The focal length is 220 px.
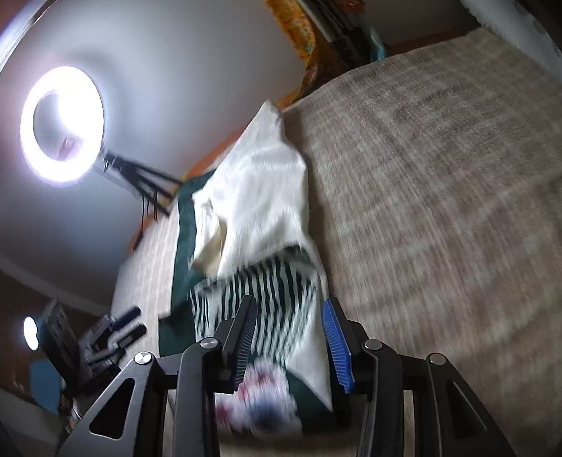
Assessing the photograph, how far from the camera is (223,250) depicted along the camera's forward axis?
0.803 feet

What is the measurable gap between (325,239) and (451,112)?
0.19 meters

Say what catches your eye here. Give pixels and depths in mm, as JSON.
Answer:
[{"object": "patterned cloth", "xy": [268, 300], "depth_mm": 186}, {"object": "white cloth", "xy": [262, 193], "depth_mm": 257}, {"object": "green cloth", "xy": [184, 227], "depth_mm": 351}]

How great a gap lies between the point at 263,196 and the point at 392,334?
0.629 feet

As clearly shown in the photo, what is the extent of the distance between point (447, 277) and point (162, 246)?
486 millimetres

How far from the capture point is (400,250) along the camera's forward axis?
0.15m

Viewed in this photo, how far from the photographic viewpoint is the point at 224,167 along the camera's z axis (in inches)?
12.40

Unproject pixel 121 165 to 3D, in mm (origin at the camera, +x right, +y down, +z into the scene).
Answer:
(-338, -137, 377)

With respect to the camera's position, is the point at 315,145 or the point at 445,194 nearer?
the point at 445,194

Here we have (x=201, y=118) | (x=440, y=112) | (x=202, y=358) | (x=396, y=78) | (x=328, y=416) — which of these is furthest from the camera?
(x=201, y=118)

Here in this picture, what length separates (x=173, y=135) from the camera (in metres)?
0.41

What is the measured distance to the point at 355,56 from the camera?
260 mm

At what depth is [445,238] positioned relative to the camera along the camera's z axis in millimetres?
127

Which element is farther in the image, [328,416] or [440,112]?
[440,112]

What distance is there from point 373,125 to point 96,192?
66.9 cm

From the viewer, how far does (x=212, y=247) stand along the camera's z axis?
10.02 inches

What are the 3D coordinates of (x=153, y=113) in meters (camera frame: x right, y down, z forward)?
(-0.260, -0.238, 0.361)

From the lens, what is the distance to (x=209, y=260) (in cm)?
25.1
